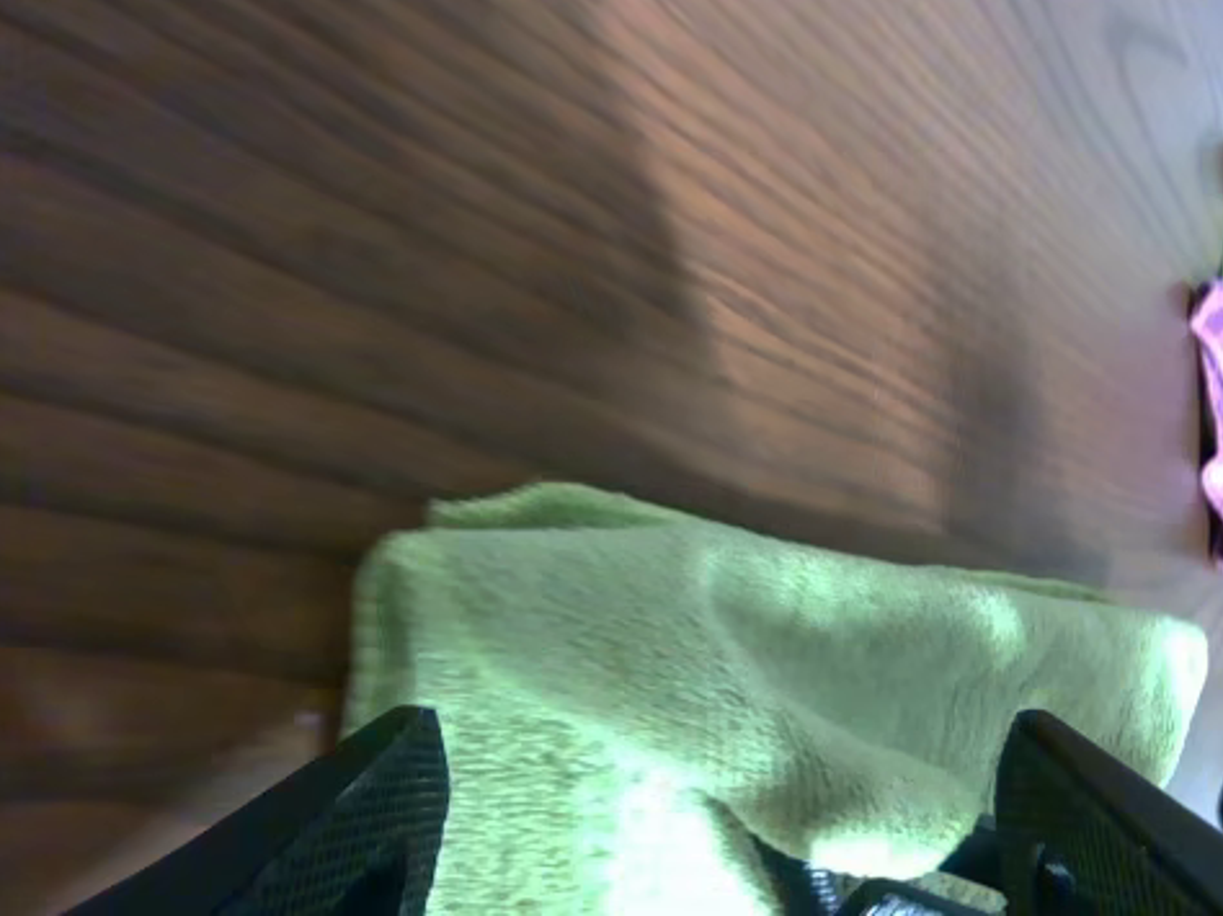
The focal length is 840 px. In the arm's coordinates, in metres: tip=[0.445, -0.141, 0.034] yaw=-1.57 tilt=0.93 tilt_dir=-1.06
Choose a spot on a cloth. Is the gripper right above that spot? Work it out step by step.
Cloth: pixel (703, 685)
Where the gripper would land: (558, 696)
Error right in the picture ≈ 0.020 m
Error up in the picture ≈ -0.002 m
Picture right, in the arm's axes = (cos(yaw), sin(yaw)) = (cos(-1.57), sin(-1.57)) = (0.001, -1.000)
Picture up, in the arm's axes = (-sin(yaw), cos(yaw)) = (1.000, 0.001)
Move = error right × picture right + error up × picture up = 0.020 × (0.001, -1.000) + (-0.002) × (1.000, 0.001) = (-0.002, -0.020) m
New position = tip + move = (0.445, -0.141) + (-0.002, -0.020) = (0.443, -0.161) m
Distance to move = √((-0.002)² + (-0.020)²) = 0.02010 m
Lined up (within 0.02 m)? 0.02010 ≥ 0.02, so no
